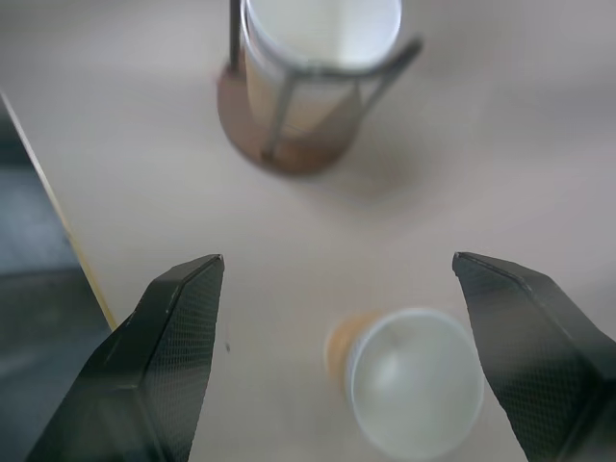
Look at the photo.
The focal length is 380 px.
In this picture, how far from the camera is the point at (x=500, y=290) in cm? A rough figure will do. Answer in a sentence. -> It's roughly 8 centimeters from the lens.
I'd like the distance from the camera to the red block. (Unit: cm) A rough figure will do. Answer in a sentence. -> This photo doesn't show any red block.
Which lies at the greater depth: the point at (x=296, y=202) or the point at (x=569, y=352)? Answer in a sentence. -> The point at (x=296, y=202), it's more distant.
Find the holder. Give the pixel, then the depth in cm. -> (x=290, y=144), 28 centimeters
